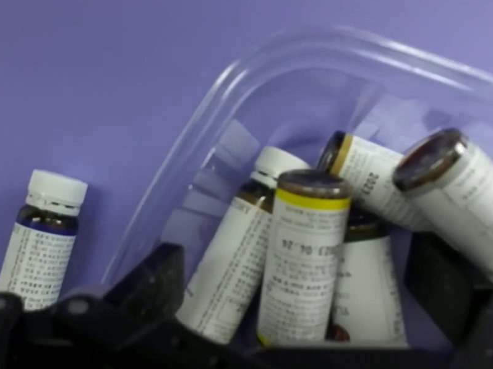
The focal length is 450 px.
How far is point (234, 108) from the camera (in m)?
0.19
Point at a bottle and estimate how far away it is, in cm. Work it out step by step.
Position in the image: (46, 222)
Endpoints: (11, 233), (71, 250)
Size in pixels = sqrt((71 - 11)^2 + (250 - 233)^2) = 62 px
Actual size ≈ 2.3 cm
Depth = focal length * actual size / size in pixels = 450 * 2.3 / 62 = 16.7 cm
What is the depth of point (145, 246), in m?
0.19
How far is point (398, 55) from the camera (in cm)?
18.2
